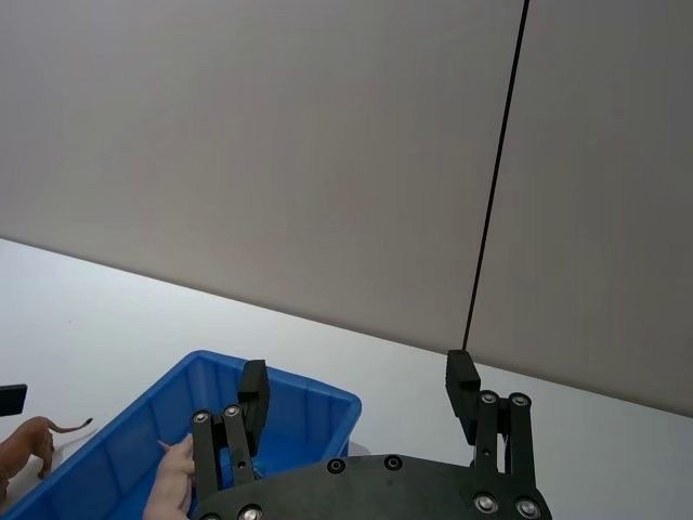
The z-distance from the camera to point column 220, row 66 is 504 mm.
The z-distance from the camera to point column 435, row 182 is 460 mm.
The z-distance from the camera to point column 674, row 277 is 404 mm.
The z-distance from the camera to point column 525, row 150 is 414 mm.
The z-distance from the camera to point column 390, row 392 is 471 mm.
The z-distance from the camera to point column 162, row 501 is 317 mm.
